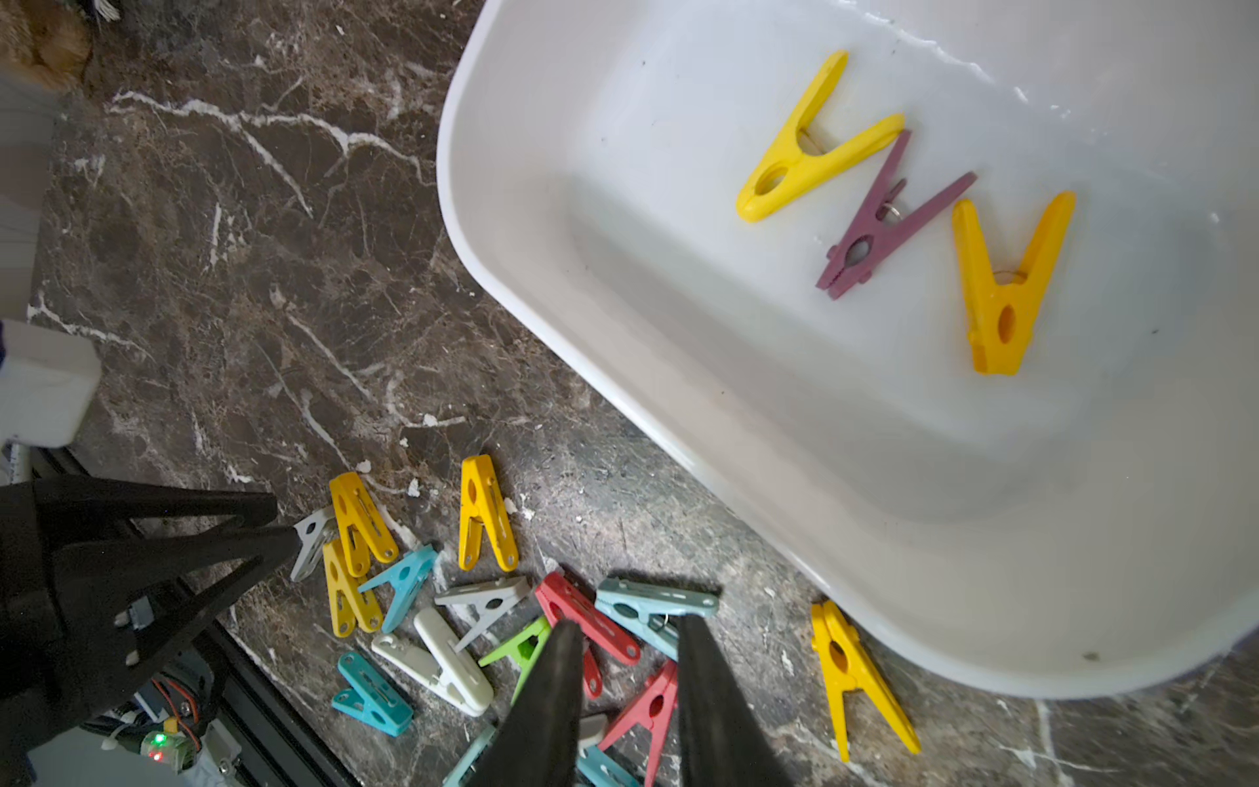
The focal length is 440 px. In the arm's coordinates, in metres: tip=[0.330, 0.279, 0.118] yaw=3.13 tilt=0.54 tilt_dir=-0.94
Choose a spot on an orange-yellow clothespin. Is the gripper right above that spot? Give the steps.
Orange-yellow clothespin: at (789, 173)
Where the gripper would land: (712, 506)
Gap right in the image: about 0.030 m
Gap up in the image: about 0.122 m
Image right, in the arm's axes = (cos(yaw), sin(yaw)) = (cos(3.13), sin(3.13)) = (-1.000, 0.012)
Image up, in the arm's axes = (-sin(yaw), cos(yaw)) = (-0.012, -1.000)
Move = gap right * image right + gap up * image up = 0.030 * (-1.000, 0.012) + 0.122 * (-0.012, -1.000) = (-0.031, -0.122) m
Target = tip + move = (0.330, 0.279) + (-0.031, -0.122) = (0.299, 0.157) m
Distance to move = sqrt((-0.031)^2 + (-0.122)^2) = 0.126 m
Lined up (within 0.02 m)? 0.126 >= 0.02, so no
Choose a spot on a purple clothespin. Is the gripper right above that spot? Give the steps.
Purple clothespin: at (880, 236)
Where the gripper would land: (712, 506)
Gap right in the image: about 0.060 m
Gap up in the image: about 0.100 m
Image right, in the arm's axes = (cos(yaw), sin(yaw)) = (cos(3.13), sin(3.13)) = (-1.000, 0.012)
Image up, in the arm's axes = (-sin(yaw), cos(yaw)) = (-0.012, -1.000)
Move = gap right * image right + gap up * image up = 0.060 * (-1.000, 0.012) + 0.100 * (-0.012, -1.000) = (-0.061, -0.099) m
Target = tip + move = (0.330, 0.279) + (-0.061, -0.099) = (0.269, 0.180) m
Distance to move = sqrt((-0.061)^2 + (-0.099)^2) = 0.116 m
Lined up (within 0.02 m)? 0.116 >= 0.02, so no
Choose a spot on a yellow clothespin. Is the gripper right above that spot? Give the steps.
Yellow clothespin: at (1003, 309)
Where the gripper would land: (712, 506)
Gap right in the image: about 0.096 m
Gap up in the image: about 0.075 m
Image right, in the arm's axes = (cos(yaw), sin(yaw)) = (cos(3.13), sin(3.13)) = (-1.000, 0.012)
Image up, in the arm's axes = (-sin(yaw), cos(yaw)) = (-0.012, -1.000)
Move = gap right * image right + gap up * image up = 0.096 * (-1.000, 0.012) + 0.075 * (-0.012, -1.000) = (-0.097, -0.074) m
Target = tip + move = (0.330, 0.279) + (-0.097, -0.074) = (0.233, 0.205) m
Distance to move = sqrt((-0.097)^2 + (-0.074)^2) = 0.122 m
Lined up (within 0.02 m)? 0.122 >= 0.02, so no
